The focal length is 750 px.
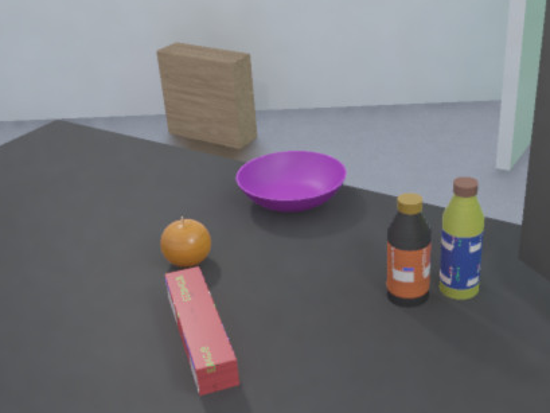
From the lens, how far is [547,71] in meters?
0.754

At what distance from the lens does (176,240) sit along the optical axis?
1.017m

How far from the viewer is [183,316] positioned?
35.12 inches

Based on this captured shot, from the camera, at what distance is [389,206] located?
116.1 cm

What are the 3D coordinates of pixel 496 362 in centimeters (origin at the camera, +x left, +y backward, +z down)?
(-25.1, -83.1, 17.7)

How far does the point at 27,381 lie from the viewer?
873 mm

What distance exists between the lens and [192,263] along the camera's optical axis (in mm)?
1031

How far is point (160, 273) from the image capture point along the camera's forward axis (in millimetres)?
1043

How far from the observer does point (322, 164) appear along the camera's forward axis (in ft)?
4.050

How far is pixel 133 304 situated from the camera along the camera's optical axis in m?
0.985
